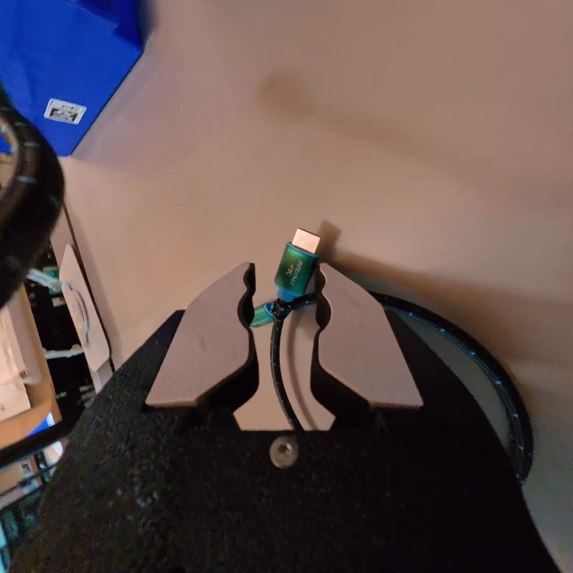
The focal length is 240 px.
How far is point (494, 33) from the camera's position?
8.8cm

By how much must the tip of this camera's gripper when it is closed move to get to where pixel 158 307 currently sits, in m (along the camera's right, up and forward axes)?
(-0.152, -0.035, 0.143)

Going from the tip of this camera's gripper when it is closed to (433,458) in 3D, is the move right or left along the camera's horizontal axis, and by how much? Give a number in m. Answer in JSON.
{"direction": "right", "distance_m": 0.032}

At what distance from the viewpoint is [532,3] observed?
8.1 centimetres

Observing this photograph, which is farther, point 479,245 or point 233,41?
point 233,41

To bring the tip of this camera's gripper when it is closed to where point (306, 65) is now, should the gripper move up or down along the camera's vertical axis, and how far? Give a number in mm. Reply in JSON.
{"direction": "up", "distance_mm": 109}

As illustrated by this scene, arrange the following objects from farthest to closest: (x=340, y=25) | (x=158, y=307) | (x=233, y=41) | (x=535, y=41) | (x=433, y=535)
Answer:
(x=158, y=307) → (x=233, y=41) → (x=340, y=25) → (x=535, y=41) → (x=433, y=535)

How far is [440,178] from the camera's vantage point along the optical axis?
105 mm

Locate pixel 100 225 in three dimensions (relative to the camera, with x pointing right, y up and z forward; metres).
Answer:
(-0.268, 0.087, 0.346)

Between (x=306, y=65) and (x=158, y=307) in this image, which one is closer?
(x=306, y=65)

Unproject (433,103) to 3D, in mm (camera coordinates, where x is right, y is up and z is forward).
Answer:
(62, 77, 102)

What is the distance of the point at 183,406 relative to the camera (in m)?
0.061

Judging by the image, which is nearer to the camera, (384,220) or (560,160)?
(560,160)

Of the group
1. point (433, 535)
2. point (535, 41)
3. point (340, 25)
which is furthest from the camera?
point (340, 25)

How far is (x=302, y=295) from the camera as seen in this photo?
5.58 inches

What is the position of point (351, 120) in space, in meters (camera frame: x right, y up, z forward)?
(0.033, 0.084, 0.122)

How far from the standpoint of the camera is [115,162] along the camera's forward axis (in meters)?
0.283

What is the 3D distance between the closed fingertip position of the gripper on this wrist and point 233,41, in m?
0.152

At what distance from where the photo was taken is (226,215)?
18.9 cm

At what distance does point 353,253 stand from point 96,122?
0.363 meters

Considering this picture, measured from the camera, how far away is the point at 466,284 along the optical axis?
0.106 meters

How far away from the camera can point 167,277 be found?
10.26 inches

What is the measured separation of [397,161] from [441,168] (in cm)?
1.9

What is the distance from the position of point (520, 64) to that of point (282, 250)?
128 mm

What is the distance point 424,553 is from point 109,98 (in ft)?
1.297

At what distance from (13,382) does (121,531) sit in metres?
0.431

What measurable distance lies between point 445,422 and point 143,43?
0.334m
